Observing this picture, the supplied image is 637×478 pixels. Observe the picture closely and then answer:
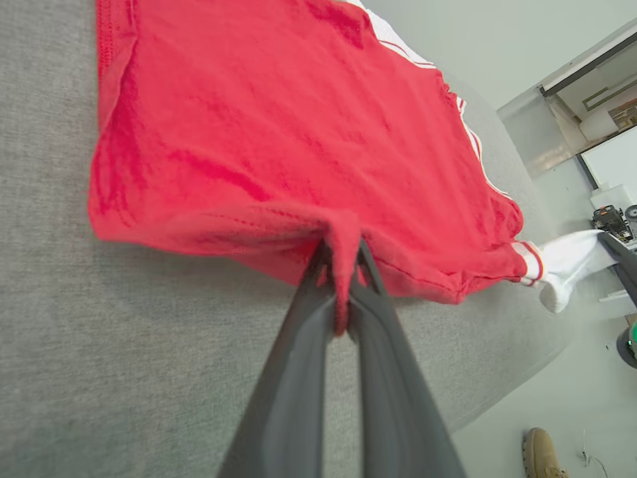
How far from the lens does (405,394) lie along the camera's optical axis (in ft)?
0.199

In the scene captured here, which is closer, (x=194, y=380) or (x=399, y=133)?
(x=194, y=380)

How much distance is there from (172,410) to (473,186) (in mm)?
352

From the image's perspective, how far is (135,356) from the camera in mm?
133

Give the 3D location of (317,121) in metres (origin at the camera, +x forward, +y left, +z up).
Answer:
(0.238, 0.001, 0.088)

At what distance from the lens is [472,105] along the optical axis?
1.697 ft

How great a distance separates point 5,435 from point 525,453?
112.2 centimetres

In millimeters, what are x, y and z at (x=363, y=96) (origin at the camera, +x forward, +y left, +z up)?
(288, -41, 130)

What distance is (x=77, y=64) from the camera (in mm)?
149

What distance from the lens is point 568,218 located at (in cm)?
251.3

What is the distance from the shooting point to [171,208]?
15.1 centimetres

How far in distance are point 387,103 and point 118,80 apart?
23.6cm

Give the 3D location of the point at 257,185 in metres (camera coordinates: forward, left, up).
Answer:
(0.181, 0.034, 0.030)

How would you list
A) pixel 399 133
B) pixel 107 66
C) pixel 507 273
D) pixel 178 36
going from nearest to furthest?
pixel 107 66 < pixel 178 36 < pixel 507 273 < pixel 399 133

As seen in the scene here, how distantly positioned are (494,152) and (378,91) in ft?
0.930

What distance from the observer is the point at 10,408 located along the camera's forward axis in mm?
108

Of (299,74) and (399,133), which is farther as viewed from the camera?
(399,133)

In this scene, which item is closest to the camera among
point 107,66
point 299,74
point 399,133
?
point 107,66

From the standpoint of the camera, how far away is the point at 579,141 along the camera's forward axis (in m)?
3.953

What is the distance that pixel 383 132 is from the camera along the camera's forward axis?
28.8 centimetres

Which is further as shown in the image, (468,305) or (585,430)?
(585,430)

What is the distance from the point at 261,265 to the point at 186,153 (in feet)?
0.226

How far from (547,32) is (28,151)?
46.19 inches
